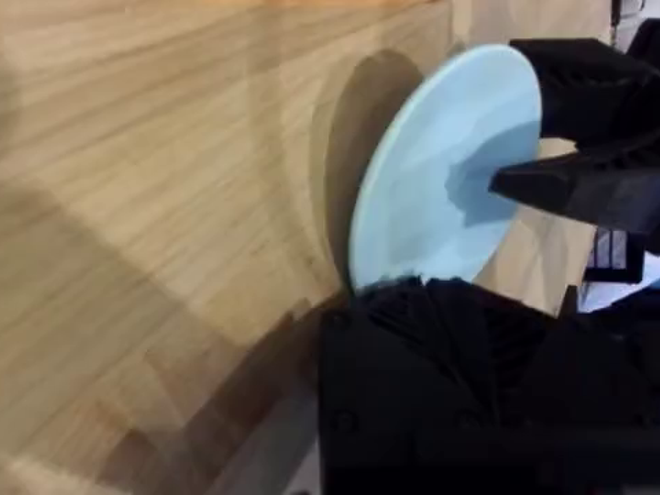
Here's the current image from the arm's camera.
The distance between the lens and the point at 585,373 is 14.4 cm.
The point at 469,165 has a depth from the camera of 19.7 cm.
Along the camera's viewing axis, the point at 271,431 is 15.2 cm out.
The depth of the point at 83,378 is 9.9 cm.
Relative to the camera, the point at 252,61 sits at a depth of 13.4 cm.
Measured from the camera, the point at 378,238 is 18.5 cm away.
